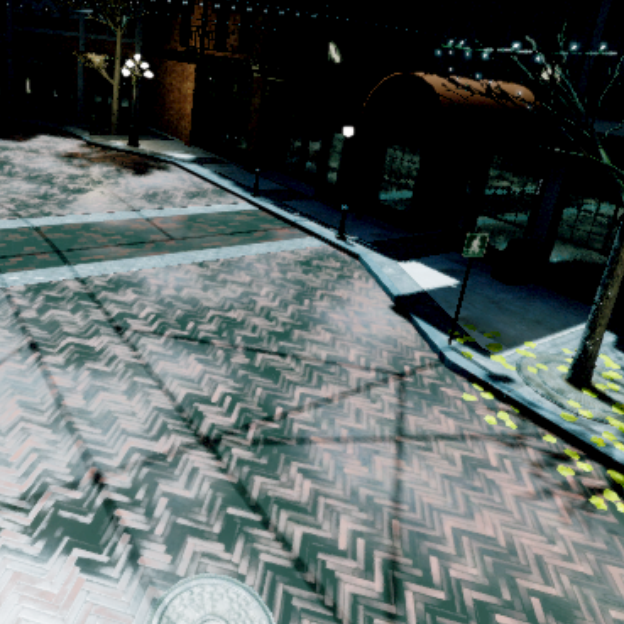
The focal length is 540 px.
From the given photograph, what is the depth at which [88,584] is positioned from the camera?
481 cm

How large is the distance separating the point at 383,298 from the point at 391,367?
2.65 m

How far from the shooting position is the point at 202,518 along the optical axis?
5.66m

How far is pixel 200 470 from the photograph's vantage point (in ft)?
20.3

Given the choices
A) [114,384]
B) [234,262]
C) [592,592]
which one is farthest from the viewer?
[234,262]

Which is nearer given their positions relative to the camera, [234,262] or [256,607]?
[256,607]

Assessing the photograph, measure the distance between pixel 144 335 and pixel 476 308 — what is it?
21.2 ft

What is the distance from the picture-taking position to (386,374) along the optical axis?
28.6ft

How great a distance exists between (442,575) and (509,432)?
2.82 metres

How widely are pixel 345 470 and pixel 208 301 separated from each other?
436 centimetres

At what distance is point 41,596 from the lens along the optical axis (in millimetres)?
4625

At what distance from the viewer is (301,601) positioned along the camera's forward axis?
5.15m

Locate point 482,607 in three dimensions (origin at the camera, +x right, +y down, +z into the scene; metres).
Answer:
(1.44, 2.53, 5.51)

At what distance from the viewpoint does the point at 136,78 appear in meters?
19.8

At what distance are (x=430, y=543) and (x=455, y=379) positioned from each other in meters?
3.36

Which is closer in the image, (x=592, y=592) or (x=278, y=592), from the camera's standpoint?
(x=278, y=592)

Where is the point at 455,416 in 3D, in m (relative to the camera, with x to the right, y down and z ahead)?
(1.90, 1.35, 8.06)

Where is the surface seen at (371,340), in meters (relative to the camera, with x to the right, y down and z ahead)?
(0.95, 0.42, 9.60)

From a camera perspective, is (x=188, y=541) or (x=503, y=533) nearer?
(x=188, y=541)

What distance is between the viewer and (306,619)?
5013mm

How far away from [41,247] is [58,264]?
100 centimetres

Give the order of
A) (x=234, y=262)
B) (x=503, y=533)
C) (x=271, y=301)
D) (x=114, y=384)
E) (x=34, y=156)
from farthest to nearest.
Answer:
(x=34, y=156)
(x=234, y=262)
(x=271, y=301)
(x=114, y=384)
(x=503, y=533)

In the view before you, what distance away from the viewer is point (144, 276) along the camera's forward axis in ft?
34.0
